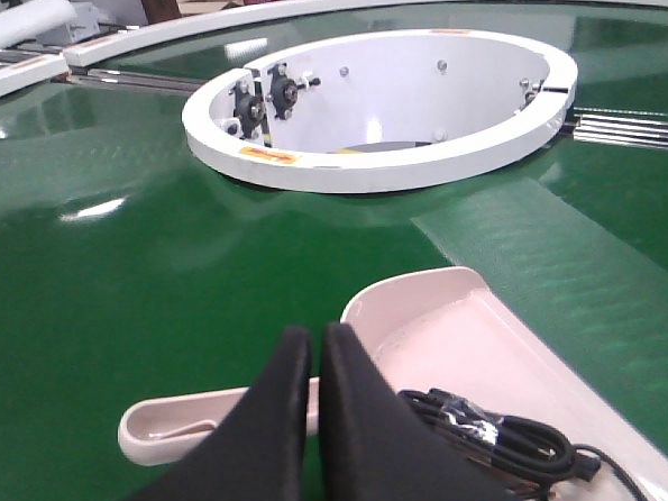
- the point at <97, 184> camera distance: 71 centimetres.
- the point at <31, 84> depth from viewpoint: 113 centimetres.
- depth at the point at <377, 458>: 7 centimetres.
